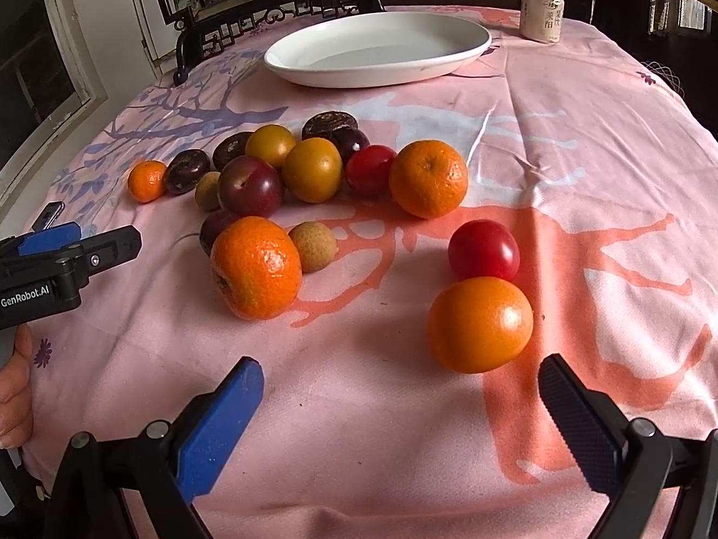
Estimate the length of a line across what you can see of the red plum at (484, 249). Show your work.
Physical size ≈ 3.1 cm
Edge pixels: (447, 248), (519, 251)
Size in the image = √((519 − 447)² + (251 − 248)²) = 72 px
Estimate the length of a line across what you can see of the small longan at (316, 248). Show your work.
Physical size ≈ 2.4 cm
Edge pixels: (306, 221), (324, 268)
Size in the image = √((324 − 306)² + (268 − 221)²) = 50 px
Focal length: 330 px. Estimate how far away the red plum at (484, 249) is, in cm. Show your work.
Distance = focal length × physical size / size in the image = 330 × 3.1 / 72 = 14.2 cm
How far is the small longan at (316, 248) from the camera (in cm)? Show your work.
Distance = focal length × physical size / size in the image = 330 × 2.4 / 50 = 15.8 cm
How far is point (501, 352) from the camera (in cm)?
10.8
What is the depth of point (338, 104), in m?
0.265
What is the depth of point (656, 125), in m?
0.231
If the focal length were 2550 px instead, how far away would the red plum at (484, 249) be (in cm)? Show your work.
Distance = focal length × physical size / size in the image = 2550 × 3.1 / 72 = 109.8 cm
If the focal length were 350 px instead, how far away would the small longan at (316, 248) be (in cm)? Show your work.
Distance = focal length × physical size / size in the image = 350 × 2.4 / 50 = 16.8 cm
